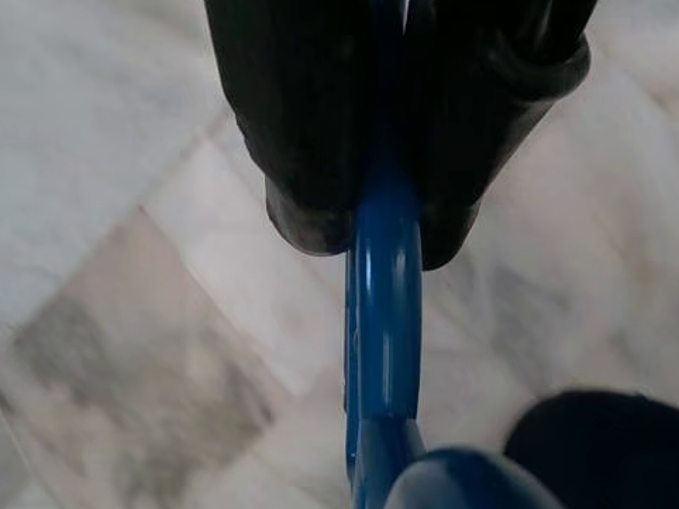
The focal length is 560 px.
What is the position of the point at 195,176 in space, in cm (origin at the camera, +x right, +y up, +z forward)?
(-16.5, 8.8, 65.9)

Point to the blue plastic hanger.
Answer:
[386,310]

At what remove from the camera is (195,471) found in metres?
0.734

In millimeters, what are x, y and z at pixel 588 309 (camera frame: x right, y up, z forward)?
(323, -71, 714)

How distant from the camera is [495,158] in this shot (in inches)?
2.75

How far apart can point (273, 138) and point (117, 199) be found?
2.121ft

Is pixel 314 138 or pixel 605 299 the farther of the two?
pixel 605 299

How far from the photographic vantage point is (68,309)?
0.683 meters

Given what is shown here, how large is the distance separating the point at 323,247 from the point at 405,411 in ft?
0.089

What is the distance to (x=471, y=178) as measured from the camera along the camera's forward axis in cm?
7.3

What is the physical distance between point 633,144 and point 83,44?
638 millimetres

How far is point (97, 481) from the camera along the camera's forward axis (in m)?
0.733

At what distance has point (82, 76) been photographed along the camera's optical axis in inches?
25.01

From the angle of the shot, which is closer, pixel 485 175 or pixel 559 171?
pixel 485 175

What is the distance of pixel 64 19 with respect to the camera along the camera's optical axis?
2.052 feet

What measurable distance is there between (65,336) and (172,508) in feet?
0.890

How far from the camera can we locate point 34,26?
62.5 centimetres
